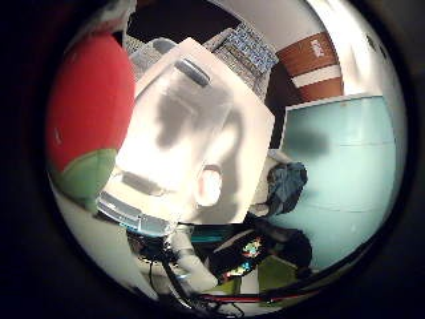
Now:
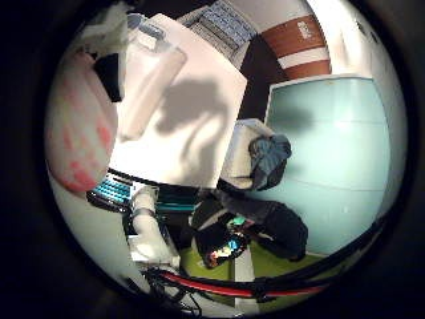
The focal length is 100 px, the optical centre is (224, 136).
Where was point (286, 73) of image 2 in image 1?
[299, 93]
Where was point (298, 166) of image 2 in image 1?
[310, 191]
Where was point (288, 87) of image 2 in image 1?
[302, 109]
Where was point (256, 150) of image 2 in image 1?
[275, 179]
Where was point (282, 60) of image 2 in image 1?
[295, 79]
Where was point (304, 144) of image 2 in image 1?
[317, 168]
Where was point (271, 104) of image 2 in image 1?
[286, 126]
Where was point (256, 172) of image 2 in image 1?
[273, 199]
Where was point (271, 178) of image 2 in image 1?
[286, 205]
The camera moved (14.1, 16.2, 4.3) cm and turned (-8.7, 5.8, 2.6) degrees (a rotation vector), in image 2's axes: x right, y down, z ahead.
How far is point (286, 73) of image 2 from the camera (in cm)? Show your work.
In image 1: (299, 93)
Lens distortion: too large to triangulate
Depth by eye ≈ 377.4 cm
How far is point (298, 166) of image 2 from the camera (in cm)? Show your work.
In image 1: (310, 191)
Lens distortion: too large to triangulate
Depth by eye ≈ 153.3 cm
